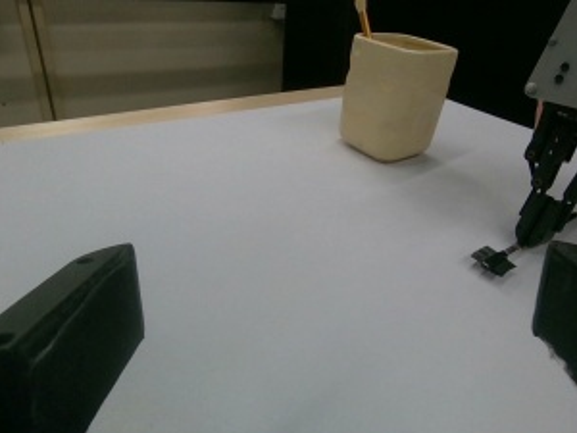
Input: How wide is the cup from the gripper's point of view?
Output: That'd be about 10.0 centimetres.
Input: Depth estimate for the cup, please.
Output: It's roughly 36.9 centimetres from the lens.
